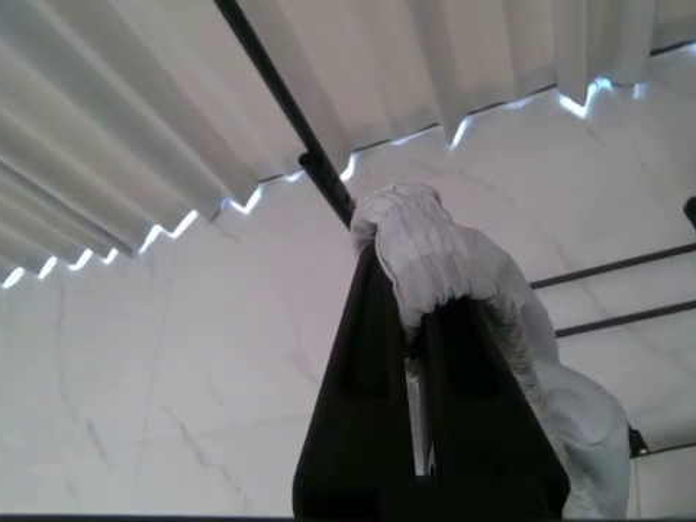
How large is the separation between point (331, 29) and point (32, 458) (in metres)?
1.679

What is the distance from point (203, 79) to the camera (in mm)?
1413

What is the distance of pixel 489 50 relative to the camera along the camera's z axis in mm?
1379

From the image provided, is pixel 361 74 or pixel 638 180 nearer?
pixel 638 180

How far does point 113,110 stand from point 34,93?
206mm

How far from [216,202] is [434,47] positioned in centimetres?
97.5

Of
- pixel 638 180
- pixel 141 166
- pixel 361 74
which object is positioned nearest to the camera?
pixel 638 180

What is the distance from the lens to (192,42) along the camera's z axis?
1.292 m

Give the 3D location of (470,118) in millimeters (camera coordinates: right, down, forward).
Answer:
(419, -484, 1581)

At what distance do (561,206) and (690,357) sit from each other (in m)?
0.497

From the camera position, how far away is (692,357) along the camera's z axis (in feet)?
3.308

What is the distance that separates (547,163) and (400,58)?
1.764ft

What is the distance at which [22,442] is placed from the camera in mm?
1647

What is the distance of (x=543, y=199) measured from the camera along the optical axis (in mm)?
1344

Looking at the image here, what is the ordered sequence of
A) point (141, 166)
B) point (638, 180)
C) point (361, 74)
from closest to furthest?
point (638, 180) < point (361, 74) < point (141, 166)

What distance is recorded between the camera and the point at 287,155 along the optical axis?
67.20 inches

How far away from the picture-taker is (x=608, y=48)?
1.338 metres

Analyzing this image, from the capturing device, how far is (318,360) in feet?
4.467

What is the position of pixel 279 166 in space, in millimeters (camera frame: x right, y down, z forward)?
(-250, -352, 1754)

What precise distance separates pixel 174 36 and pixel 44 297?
4.323 ft

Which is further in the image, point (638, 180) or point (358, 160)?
point (358, 160)

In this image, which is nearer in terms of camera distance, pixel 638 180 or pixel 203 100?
pixel 638 180

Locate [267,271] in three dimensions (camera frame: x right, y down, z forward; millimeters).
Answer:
(-268, 37, 1604)
